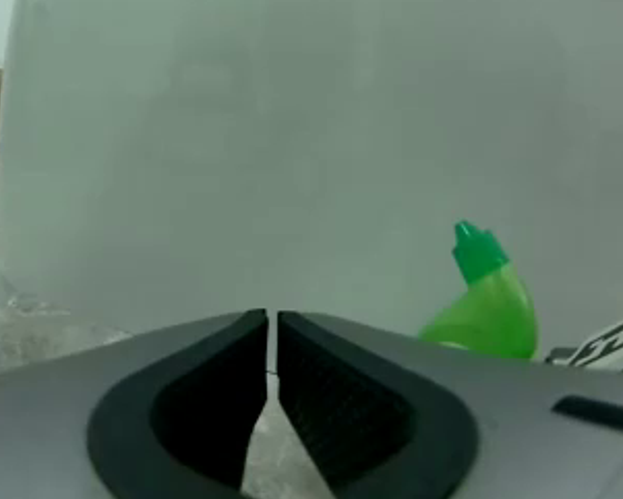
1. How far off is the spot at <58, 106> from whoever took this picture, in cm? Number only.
30.5
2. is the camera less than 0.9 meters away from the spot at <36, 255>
yes
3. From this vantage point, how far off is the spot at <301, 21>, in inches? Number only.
10.4
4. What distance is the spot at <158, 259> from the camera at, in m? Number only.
0.358
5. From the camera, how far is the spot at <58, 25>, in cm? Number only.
26.8
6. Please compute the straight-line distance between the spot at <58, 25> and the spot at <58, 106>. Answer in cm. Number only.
12.0
